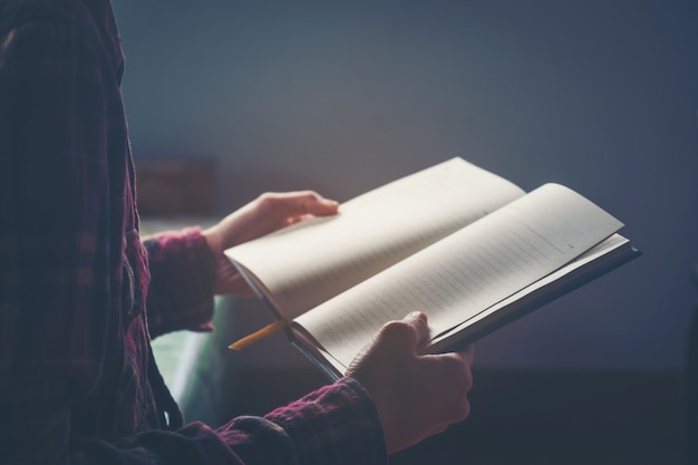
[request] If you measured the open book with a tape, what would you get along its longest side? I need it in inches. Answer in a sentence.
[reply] The length of the open book is about 11.1 inches.
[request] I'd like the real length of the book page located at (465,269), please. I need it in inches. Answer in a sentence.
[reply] In the real world, the longest dimension of the book page located at (465,269) is about 9.2 inches.
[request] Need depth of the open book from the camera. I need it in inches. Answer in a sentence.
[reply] The open book sits 34.5 inches from the camera.
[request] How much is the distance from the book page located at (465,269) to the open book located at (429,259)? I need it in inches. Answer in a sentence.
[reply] The segment joining the book page located at (465,269) and the open book located at (429,259) has a length of 1.3 inches.
